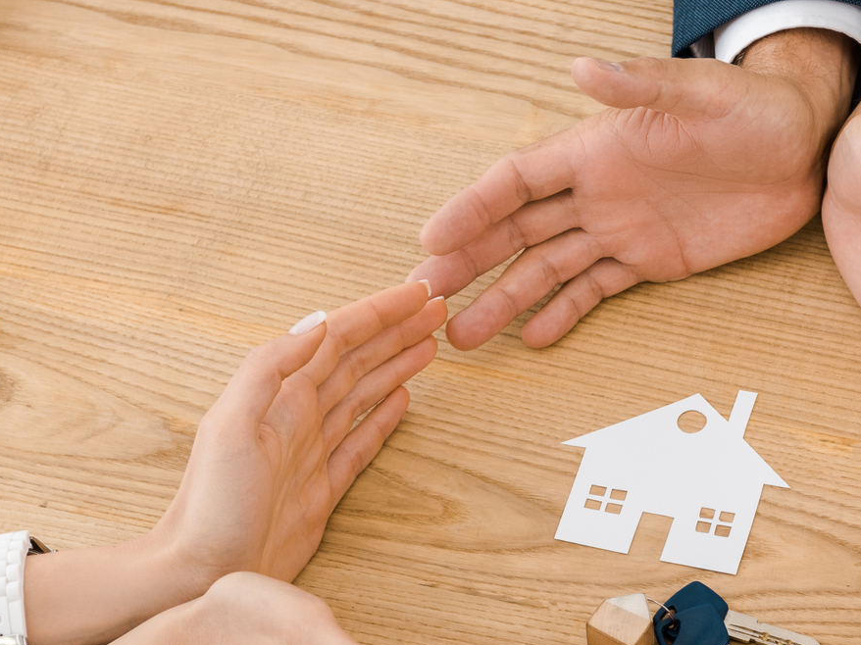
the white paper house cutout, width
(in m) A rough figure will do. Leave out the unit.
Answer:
0.10
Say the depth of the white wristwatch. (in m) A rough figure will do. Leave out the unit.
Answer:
0.64
